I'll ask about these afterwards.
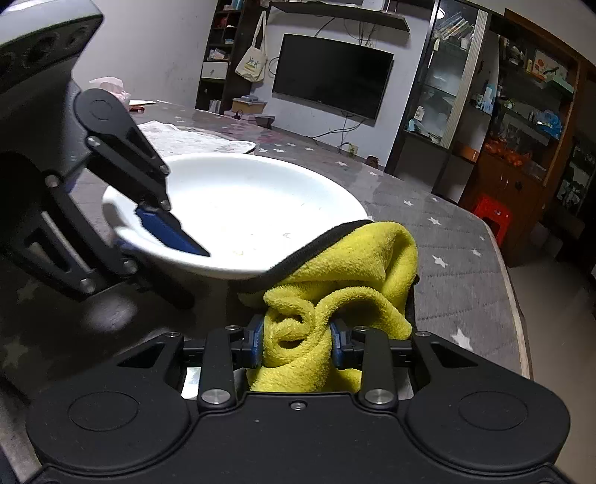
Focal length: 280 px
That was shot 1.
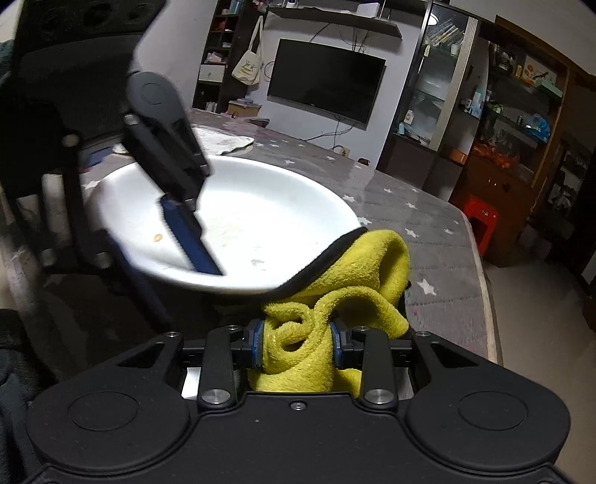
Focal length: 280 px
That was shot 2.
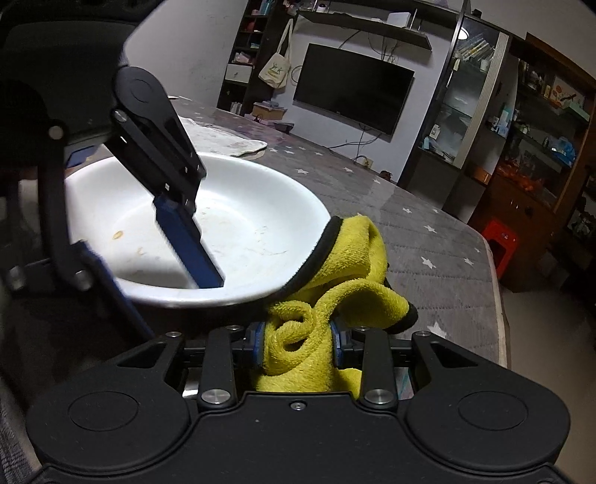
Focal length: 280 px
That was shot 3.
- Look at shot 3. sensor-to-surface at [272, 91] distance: 2.6 meters
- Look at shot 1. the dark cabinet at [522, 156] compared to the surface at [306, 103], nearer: The dark cabinet at [522, 156]
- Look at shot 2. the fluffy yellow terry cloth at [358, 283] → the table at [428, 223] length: 0.4 meters
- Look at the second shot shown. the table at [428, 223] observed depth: 0.4 meters
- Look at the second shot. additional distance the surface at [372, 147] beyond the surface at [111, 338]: 2.1 meters
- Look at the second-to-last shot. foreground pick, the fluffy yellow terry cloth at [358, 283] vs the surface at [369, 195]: The fluffy yellow terry cloth at [358, 283]
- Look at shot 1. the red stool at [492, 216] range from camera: 1.7 meters
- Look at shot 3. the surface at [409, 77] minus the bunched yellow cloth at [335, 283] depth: 1.7 meters
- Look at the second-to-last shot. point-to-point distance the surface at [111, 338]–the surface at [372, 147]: 2.5 meters
